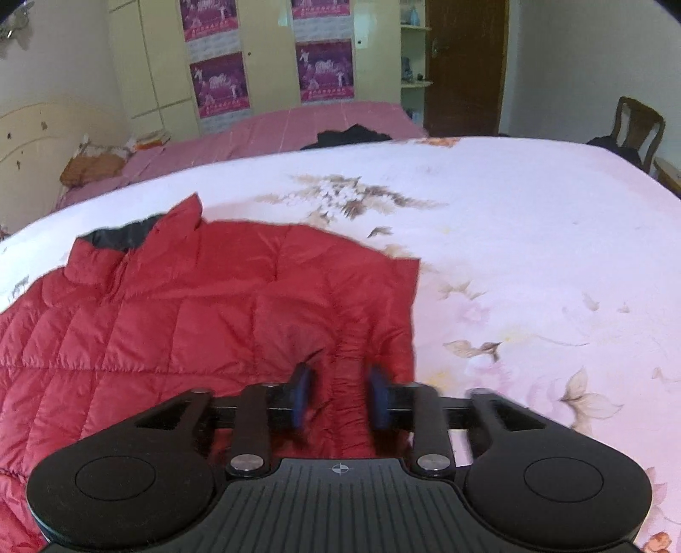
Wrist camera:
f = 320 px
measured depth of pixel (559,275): 9.6in
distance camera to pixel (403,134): 46.5in
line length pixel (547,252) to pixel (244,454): 12.2in
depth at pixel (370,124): 50.8in
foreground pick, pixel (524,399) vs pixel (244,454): Pixel (244,454)
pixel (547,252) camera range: 10.4in
